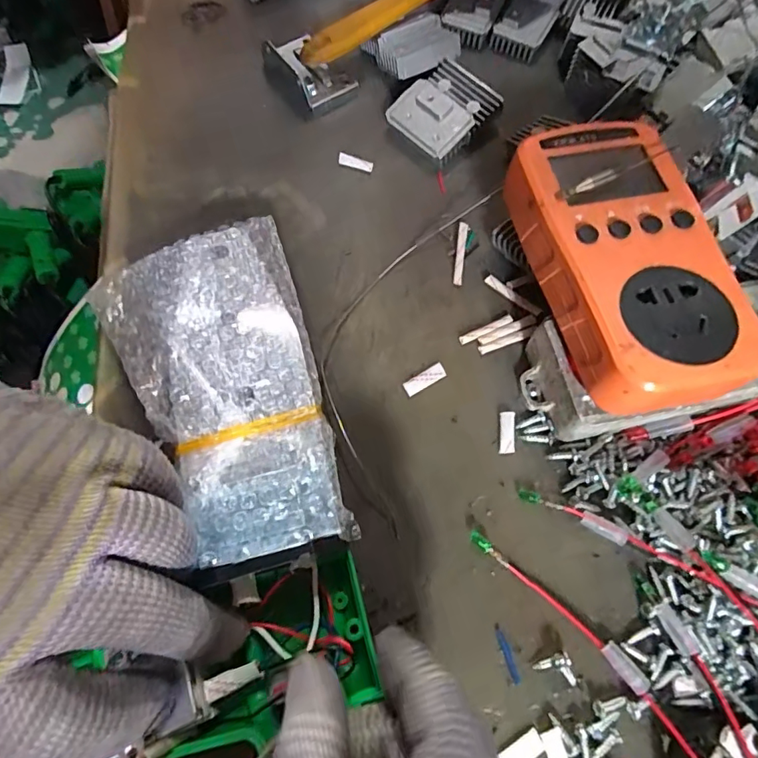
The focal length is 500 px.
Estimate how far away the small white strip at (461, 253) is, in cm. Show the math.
Edges: (464, 221), (455, 286)
True span ≈ 3.6 cm
Span in pixels = √((464 - 455)² + (286 - 221)²) = 66 px
Depth = focal length · true span / span in pixels = 500 · 3.6 / 66 = 27.3 cm
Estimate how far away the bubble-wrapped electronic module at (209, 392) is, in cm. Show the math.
Edges: (176, 241), (272, 554)
True span ≈ 14.1 cm
Span in pixels = √((272 - 176)² + (554 - 241)²) = 327 px
Depth = focal length · true span / span in pixels = 500 · 14.1 / 327 = 21.6 cm
